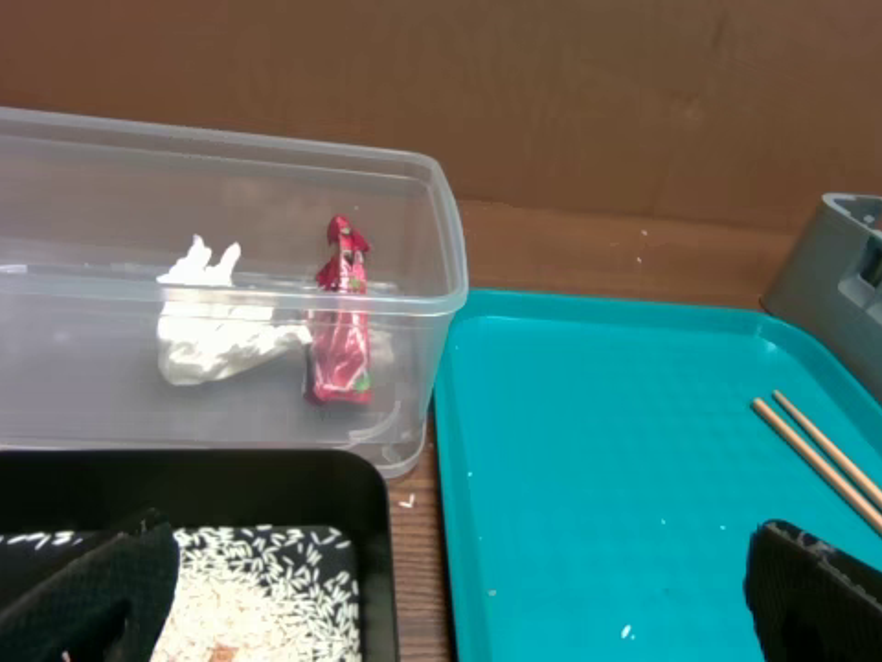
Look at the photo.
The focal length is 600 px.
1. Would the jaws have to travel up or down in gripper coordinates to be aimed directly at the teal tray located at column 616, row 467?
For pointing at the teal tray located at column 616, row 467, the required vertical shift in the gripper's frame is down.
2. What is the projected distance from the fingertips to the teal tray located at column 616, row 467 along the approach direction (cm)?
In the gripper's forward direction, the gap from the tips to the teal tray measures 19.6cm.
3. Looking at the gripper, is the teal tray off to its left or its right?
With respect to the fingers, the teal tray is located on the right.
